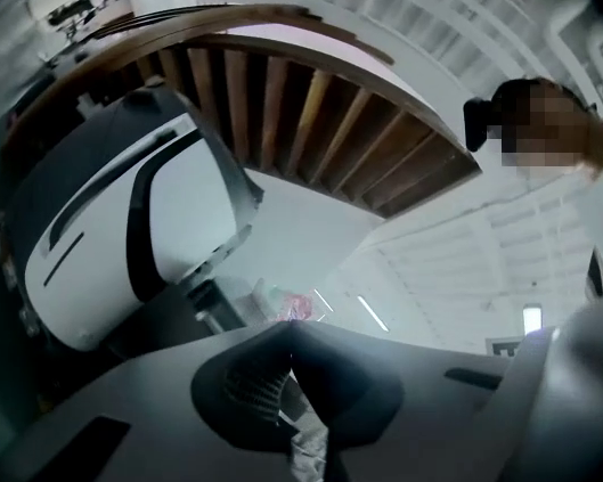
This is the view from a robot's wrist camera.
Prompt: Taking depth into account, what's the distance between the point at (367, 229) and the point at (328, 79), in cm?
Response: 172.0cm.

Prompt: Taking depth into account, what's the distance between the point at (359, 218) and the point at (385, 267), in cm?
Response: 136.3cm.

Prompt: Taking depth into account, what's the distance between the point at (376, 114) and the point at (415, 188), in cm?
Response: 97.5cm.

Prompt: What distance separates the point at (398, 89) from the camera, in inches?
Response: 32.7in.

